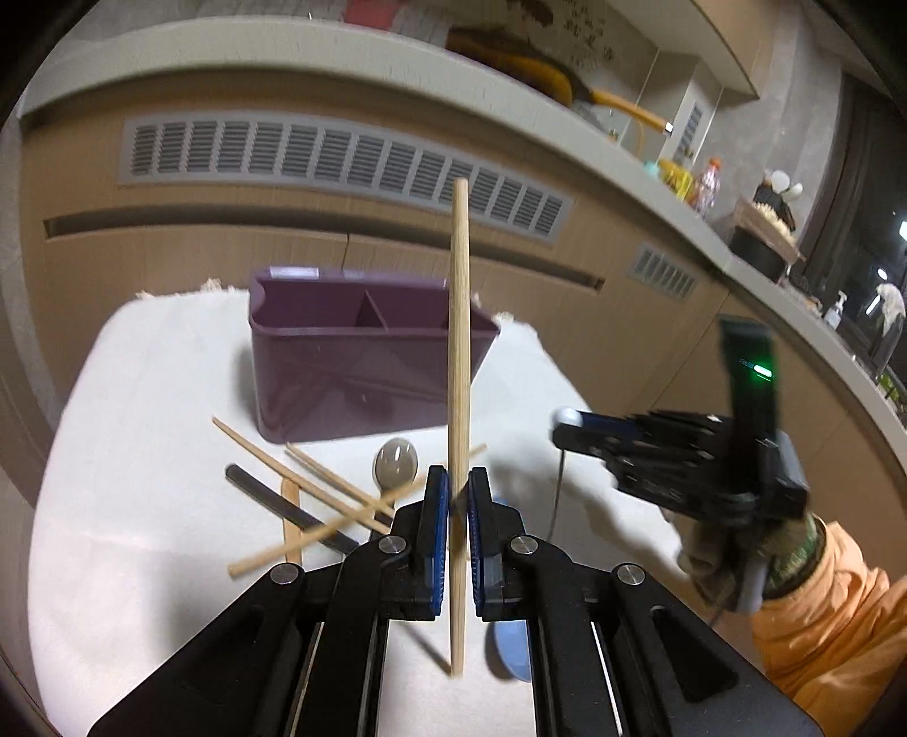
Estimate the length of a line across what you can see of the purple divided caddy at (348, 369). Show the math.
Real size ≈ 13.4 cm
Edge pixels: (348, 270), (348, 436)
Size in pixels = 436 - 270 = 166 px
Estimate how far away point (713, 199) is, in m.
0.758
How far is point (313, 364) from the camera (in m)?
0.209
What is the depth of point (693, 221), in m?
0.505
